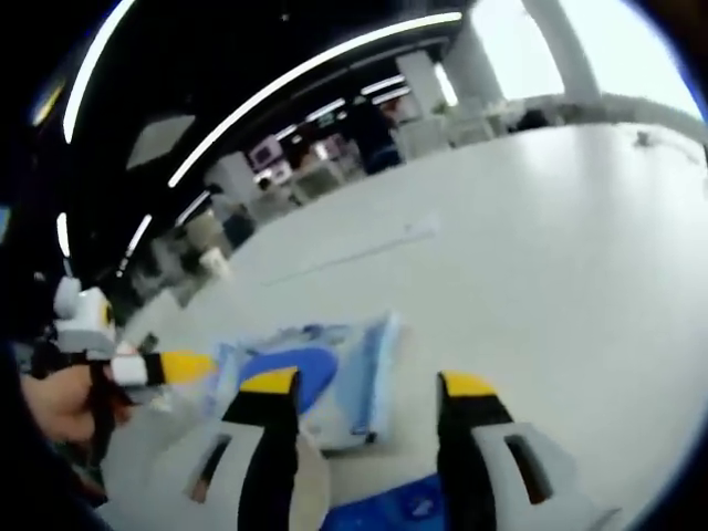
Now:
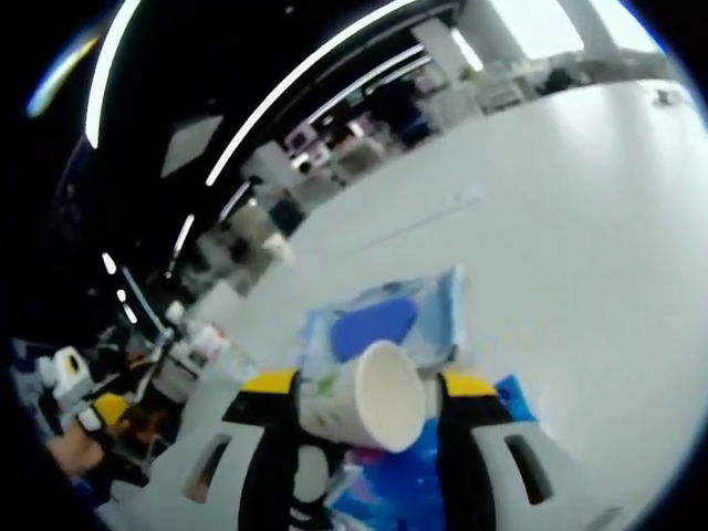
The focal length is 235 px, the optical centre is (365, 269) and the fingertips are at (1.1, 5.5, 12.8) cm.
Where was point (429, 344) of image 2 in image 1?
[344, 417]
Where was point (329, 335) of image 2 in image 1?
[237, 379]
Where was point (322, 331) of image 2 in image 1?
[232, 372]
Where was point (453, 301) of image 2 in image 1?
[379, 365]
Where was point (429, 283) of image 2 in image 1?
[355, 333]
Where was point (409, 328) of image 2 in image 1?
[324, 389]
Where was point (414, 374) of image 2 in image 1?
[318, 455]
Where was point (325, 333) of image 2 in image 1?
[235, 375]
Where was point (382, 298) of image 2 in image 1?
[300, 343]
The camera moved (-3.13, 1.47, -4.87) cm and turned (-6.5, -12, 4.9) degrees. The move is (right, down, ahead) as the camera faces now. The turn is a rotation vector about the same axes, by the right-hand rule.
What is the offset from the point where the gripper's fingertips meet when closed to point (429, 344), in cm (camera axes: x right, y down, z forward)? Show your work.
In image 1: (344, 417)
Lens distortion: too large to triangulate
Depth by eye ≈ 18.2 cm
Right of the camera ≈ 5.3 cm
Down from the camera ≈ 6.2 cm
Offset = (right, down, depth) − fingertips = (5.3, 6.2, 18.2) − (1.1, 5.5, 12.8) = (4.2, 0.7, 5.4) cm
Between the fingers? no
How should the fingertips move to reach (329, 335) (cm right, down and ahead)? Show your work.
In image 1: (237, 379)
Lens distortion: too large to triangulate
Depth by eye ≈ 28.4 cm
Right of the camera ≈ -4.5 cm
Down from the camera ≈ 8.2 cm
Offset = (right, down, depth) − fingertips = (-4.5, 8.2, 28.4) − (1.1, 5.5, 12.8) = (-5.6, 2.7, 15.6) cm
Between the fingers? no
